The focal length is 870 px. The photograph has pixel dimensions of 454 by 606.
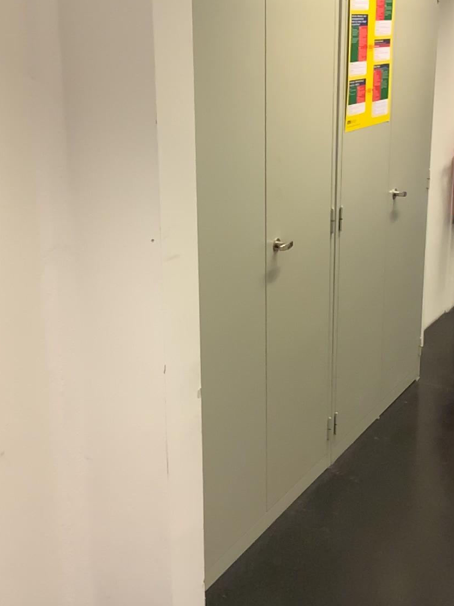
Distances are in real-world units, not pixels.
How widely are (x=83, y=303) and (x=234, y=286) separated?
55 centimetres

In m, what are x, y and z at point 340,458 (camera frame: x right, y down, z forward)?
(0.44, 0.60, 3.37)

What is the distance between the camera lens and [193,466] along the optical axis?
2228mm

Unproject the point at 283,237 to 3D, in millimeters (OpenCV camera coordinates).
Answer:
(182, -212, 2787)

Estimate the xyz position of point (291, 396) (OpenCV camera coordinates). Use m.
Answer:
(0.22, 0.32, 2.98)

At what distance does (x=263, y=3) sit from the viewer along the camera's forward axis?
2444 mm

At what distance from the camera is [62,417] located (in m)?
2.24

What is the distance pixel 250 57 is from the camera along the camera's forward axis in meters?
2.43

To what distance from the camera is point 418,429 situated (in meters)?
3.60

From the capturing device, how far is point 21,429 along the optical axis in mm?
2123

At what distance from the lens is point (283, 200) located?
108 inches

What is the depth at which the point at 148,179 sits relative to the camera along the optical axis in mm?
1930

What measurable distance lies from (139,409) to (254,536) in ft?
3.07

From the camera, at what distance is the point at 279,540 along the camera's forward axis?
2857mm
